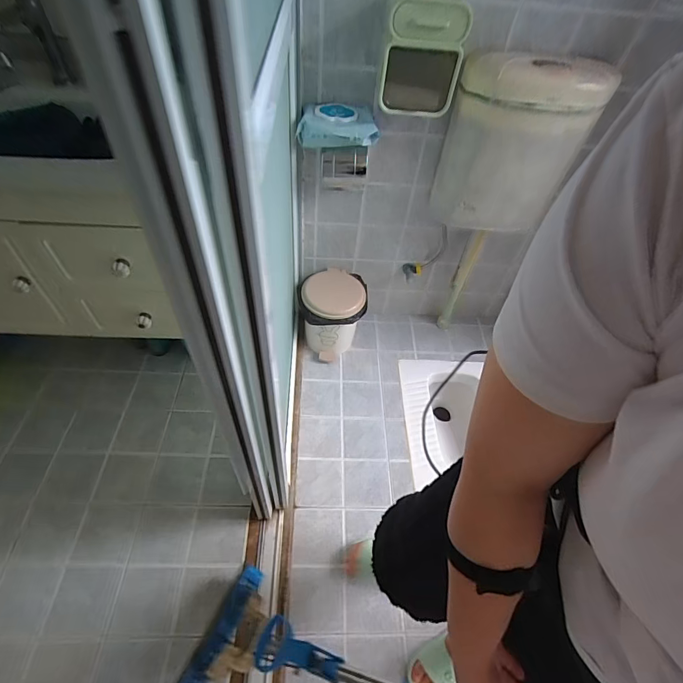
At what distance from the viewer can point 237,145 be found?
3.378 feet

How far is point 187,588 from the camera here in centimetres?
96.1

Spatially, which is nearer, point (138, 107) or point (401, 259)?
point (138, 107)

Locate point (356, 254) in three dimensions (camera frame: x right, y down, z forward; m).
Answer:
(0.054, -0.309, 1.366)

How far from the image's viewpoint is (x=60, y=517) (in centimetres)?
102.6

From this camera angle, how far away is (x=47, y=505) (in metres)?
1.034

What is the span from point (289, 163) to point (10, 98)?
628 mm

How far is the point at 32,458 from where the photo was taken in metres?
1.129

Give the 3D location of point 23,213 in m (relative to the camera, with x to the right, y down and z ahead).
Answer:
(-0.627, -0.253, 0.761)

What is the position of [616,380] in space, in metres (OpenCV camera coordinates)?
(0.147, 0.021, 0.207)

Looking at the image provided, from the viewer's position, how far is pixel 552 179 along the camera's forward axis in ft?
3.497

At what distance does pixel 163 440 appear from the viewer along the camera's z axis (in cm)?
120.0

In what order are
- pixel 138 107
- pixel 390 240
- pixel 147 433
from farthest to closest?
pixel 390 240 → pixel 147 433 → pixel 138 107

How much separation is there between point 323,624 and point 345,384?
2.260 feet

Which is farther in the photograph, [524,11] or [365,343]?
[365,343]

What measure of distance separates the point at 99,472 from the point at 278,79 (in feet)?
3.746

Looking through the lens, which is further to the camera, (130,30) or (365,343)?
(365,343)

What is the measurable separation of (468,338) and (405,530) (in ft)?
3.606

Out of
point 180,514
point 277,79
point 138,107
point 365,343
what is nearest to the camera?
point 138,107

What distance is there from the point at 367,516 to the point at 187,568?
1.619 feet

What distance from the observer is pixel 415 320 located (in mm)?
1598

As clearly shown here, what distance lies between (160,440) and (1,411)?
445 mm

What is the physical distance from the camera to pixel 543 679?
437 mm
